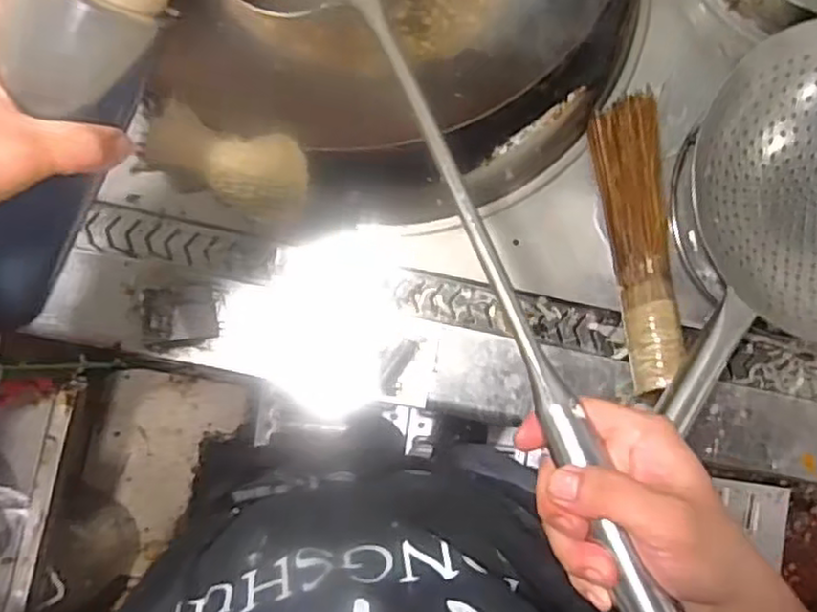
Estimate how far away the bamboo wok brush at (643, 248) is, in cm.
65.3
